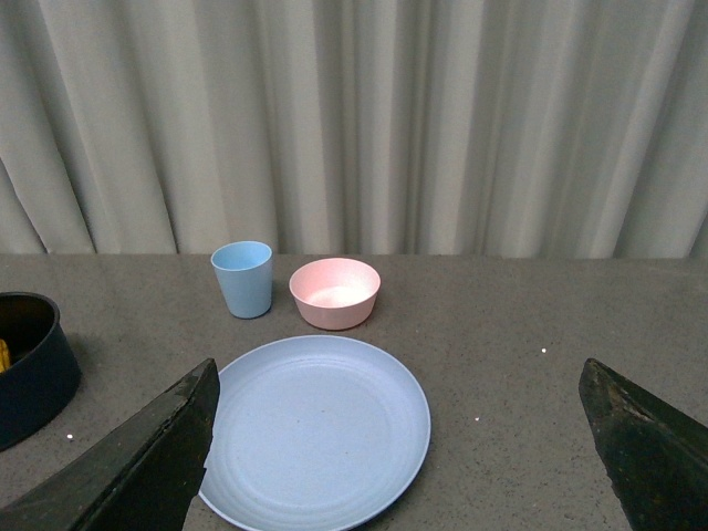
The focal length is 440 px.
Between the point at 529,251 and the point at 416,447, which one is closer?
the point at 416,447

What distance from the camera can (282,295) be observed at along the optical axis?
2.114 ft

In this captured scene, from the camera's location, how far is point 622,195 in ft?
2.20

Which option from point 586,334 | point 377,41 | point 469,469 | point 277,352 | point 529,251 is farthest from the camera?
point 529,251

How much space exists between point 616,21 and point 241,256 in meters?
0.59

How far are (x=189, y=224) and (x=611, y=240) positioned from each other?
27.62 inches

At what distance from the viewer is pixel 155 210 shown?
2.395 ft

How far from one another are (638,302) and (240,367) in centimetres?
54.0

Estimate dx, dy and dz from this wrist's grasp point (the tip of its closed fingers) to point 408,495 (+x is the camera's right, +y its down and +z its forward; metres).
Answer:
(0.038, 0.166, 0.267)

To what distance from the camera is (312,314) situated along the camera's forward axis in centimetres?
55.4

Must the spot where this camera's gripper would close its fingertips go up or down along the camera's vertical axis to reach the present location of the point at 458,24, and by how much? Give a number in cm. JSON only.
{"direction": "up", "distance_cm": 34.8}

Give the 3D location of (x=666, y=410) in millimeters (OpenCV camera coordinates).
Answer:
(57, 26, 79)

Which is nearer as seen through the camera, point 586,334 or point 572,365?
point 572,365

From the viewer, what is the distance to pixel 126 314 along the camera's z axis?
23.99 inches

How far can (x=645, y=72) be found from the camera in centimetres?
58.2

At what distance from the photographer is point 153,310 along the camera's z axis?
2.020 feet

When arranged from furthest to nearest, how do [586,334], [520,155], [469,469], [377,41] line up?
[520,155]
[377,41]
[586,334]
[469,469]

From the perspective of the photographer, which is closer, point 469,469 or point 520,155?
point 469,469

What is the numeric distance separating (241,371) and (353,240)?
0.37 m

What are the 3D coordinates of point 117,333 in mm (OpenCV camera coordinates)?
(-310, 82, 572)

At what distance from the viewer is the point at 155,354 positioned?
1.754 feet

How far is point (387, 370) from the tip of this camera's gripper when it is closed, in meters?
0.38

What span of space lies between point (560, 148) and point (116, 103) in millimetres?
649

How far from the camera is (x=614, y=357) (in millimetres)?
511

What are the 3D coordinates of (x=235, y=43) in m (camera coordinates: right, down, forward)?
(-0.161, -0.307, 0.591)

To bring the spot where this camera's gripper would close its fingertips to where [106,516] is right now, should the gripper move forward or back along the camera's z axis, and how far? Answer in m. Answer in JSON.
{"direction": "back", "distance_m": 0.038}

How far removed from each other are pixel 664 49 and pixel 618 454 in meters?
0.67
